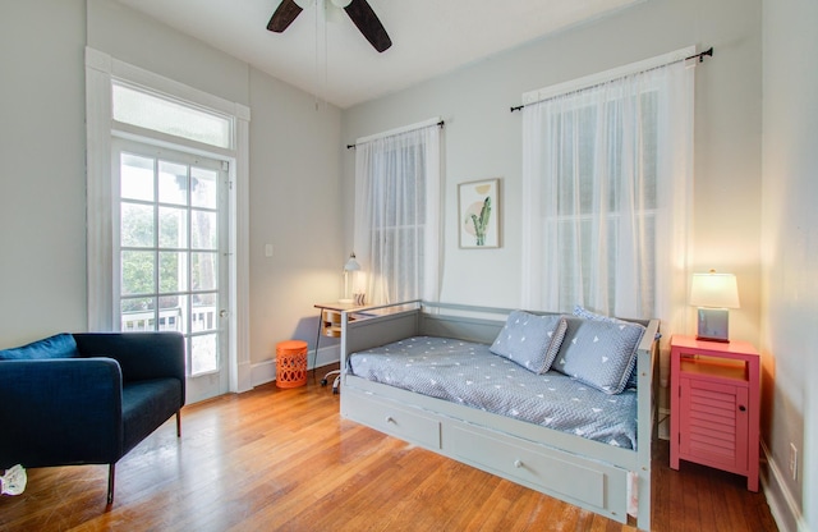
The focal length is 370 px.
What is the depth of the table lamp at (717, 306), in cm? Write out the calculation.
Endpoints: (714, 269), (714, 341)
Real size ≈ 38.9 cm
Size in pixels = 341 - 269 = 72 px
Depth = focal length * real size / size in pixels = 370 * 38.9 / 72 = 199.9 cm
